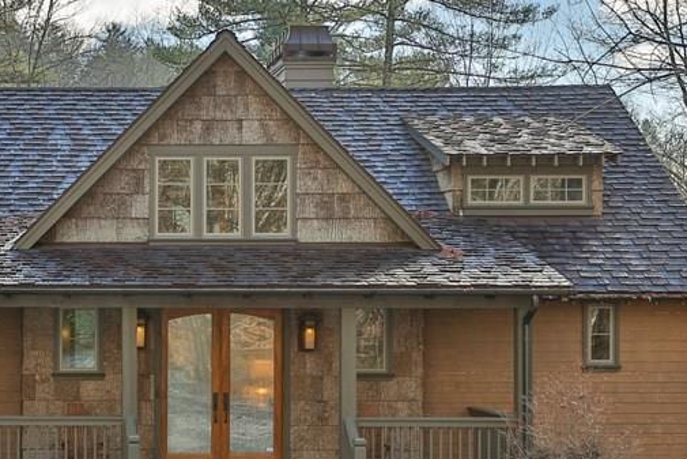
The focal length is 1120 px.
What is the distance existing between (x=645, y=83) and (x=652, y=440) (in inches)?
317

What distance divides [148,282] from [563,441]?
18.3 ft

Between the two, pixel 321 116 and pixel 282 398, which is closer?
pixel 282 398

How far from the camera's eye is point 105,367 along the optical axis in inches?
597

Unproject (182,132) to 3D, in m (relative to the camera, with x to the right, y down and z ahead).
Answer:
(-2.17, -1.30, 15.11)

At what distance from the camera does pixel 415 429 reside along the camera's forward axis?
14407 millimetres

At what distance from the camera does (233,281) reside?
1382 cm

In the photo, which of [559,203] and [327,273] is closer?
[327,273]

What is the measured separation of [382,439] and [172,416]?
2.89 meters

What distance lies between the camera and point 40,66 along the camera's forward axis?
103 feet

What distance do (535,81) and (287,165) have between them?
57.0 feet

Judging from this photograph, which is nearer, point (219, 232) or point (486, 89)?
point (219, 232)

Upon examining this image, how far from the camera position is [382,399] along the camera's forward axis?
15.5 meters

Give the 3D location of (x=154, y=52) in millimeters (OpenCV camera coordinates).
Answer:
(-4975, -4640, 29454)

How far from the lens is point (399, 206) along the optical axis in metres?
15.1

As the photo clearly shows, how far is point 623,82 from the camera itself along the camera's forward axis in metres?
9.29

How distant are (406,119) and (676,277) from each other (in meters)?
5.18

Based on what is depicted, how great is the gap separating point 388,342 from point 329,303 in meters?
1.92

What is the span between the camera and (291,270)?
14.3 meters

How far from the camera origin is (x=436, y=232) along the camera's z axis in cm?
1606

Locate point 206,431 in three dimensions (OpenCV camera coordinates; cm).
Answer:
(-187, 275, 1508)
